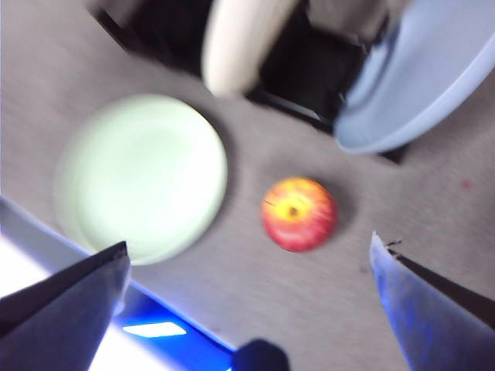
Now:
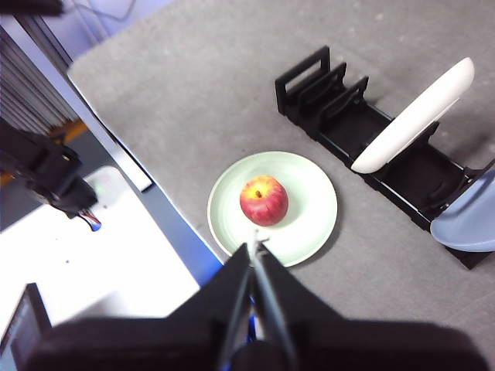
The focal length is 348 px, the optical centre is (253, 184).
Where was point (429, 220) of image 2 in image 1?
[332, 123]
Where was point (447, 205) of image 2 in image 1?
[349, 95]
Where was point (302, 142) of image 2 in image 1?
[163, 77]
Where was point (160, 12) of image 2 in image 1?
out of view
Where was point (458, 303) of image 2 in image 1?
[395, 211]
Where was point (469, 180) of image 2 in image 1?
[368, 51]
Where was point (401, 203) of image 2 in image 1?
[297, 113]
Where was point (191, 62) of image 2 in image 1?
out of view
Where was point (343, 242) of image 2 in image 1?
[246, 187]
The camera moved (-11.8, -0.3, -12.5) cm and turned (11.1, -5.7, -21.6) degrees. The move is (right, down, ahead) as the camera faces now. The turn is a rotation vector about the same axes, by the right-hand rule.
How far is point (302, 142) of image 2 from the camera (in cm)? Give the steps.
Same point in image 1: (163, 77)
Lens distortion: small
Corrected for the turn = (163, 77) rotated by (-11.1, 5.7, 21.6) degrees = (232, 130)
Parallax in x = 232 - 302 = -70 px
Pixels from centre = 232 - 253 = -21 px
Depth = (focal length · move right - pixels from centre · move ahead) / parallax = (348 · (-11.8) - (-21) · (-12.5)) / (-70) = (-4106.4 - 262.5) / (-70) = -4368.9 / (-70) = 62.4 cm
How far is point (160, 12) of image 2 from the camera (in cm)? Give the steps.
Same point in image 1: out of view, so can't triangulate
Depth ≈ 86.6 cm
